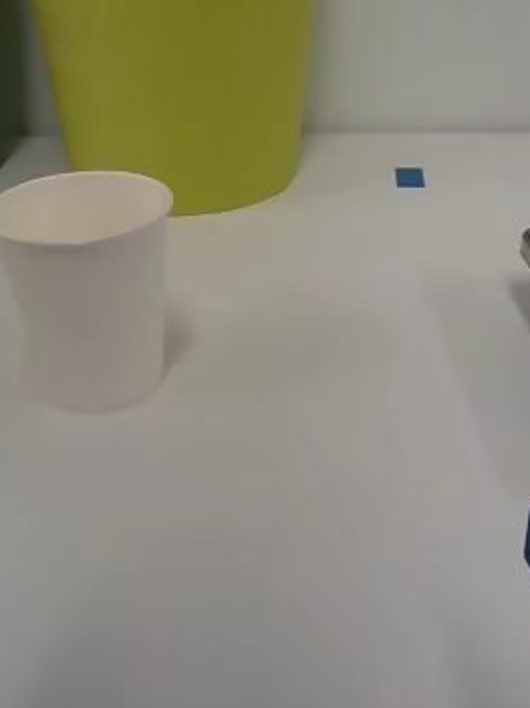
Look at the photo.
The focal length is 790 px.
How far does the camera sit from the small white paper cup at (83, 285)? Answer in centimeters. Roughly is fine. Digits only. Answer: 28
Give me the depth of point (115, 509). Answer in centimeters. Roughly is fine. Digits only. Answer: 28
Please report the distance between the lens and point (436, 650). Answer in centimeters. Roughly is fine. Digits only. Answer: 23
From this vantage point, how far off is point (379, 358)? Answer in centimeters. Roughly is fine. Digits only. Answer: 36
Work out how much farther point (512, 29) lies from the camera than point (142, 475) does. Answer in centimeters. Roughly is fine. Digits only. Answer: 29
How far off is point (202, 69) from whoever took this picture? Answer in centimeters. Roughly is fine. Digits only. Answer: 45
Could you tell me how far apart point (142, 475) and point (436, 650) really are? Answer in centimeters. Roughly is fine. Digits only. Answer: 12
